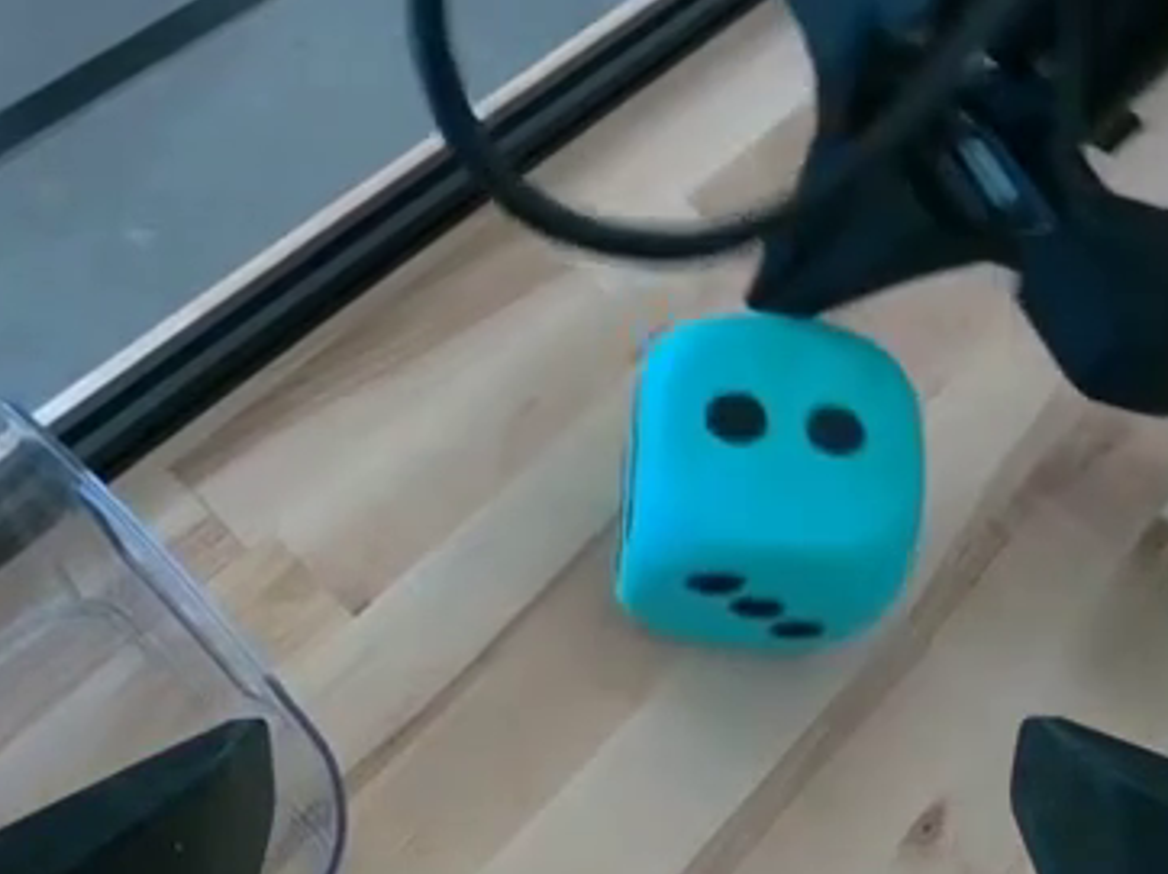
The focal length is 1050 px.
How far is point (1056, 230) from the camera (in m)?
0.23
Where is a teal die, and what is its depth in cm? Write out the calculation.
Position in the image: (769, 478)
Opposite edges: (762, 646), (787, 318)
Apparent size = √((787 − 762)² + (646 − 318)²) = 329 px
Actual size ≈ 9.8 cm
Depth = focal length × actual size / apparent size = 1050 × 9.8 / 329 = 31.3 cm
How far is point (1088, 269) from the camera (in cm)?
22.3
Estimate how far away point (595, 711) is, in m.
0.34
